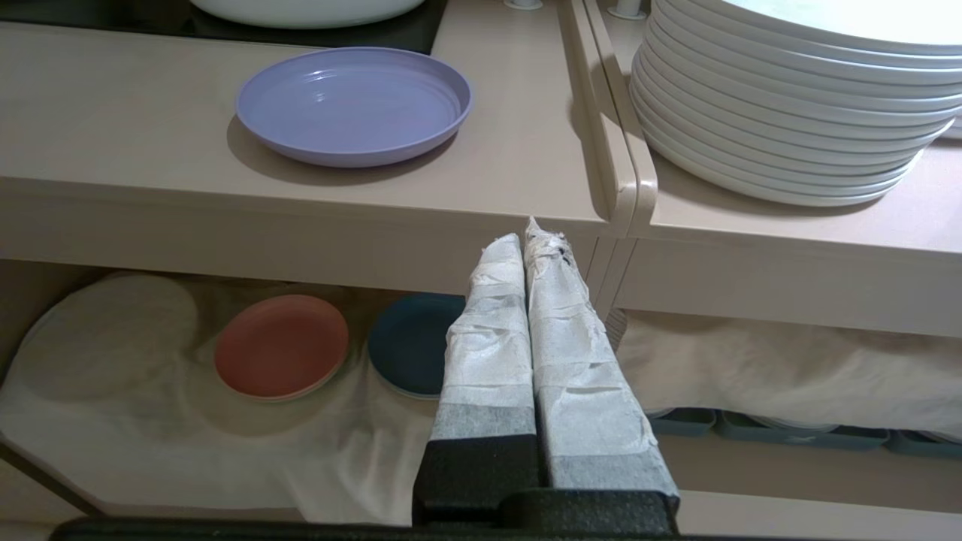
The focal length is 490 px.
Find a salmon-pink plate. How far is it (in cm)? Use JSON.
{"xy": [282, 346], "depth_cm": 74.9}
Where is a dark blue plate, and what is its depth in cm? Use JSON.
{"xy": [412, 342], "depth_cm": 75.0}
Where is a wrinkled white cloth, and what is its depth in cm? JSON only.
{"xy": [353, 458], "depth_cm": 67.2}
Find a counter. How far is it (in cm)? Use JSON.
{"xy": [420, 206], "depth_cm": 34.4}
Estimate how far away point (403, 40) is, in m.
0.546
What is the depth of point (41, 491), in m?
0.818
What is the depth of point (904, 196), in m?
0.385
